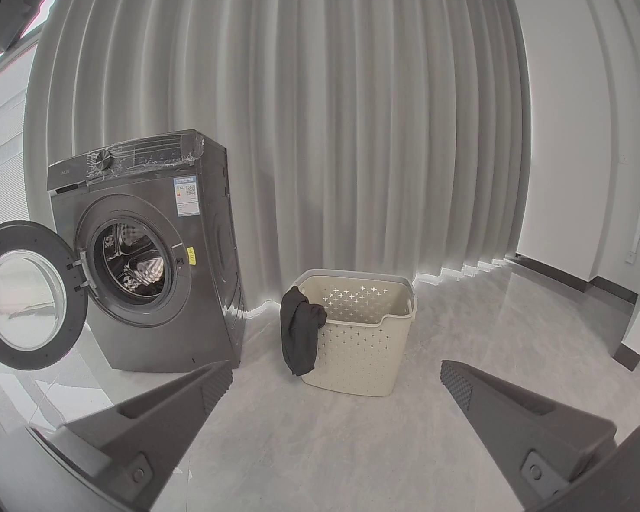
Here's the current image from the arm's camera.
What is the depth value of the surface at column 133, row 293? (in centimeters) 70.0
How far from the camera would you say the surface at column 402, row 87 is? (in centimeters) 96.4
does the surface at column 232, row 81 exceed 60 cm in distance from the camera yes
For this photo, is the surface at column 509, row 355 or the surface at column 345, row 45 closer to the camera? surface at column 509, row 355
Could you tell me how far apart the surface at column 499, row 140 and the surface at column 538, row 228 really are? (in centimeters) 85.3
